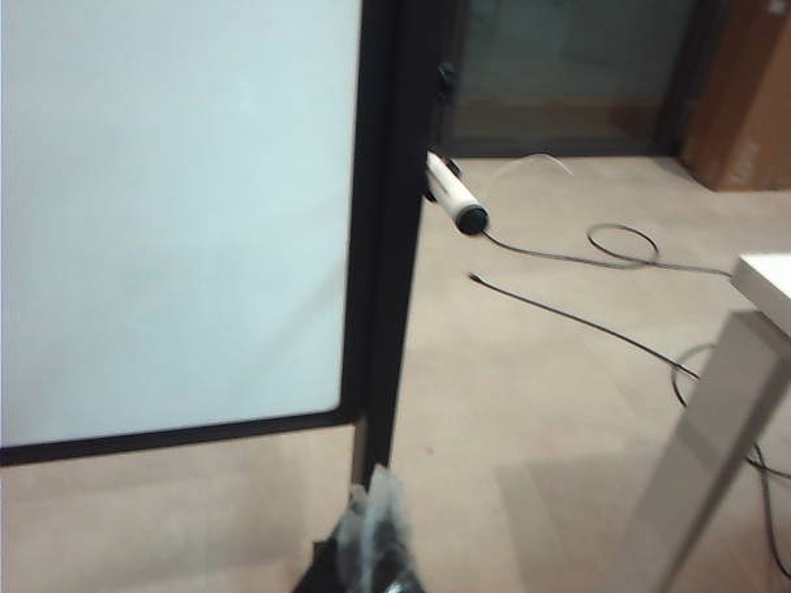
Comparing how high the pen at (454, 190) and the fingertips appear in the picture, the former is higher.
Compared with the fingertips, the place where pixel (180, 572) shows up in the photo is lower.
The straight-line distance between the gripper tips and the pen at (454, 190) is 8 in.
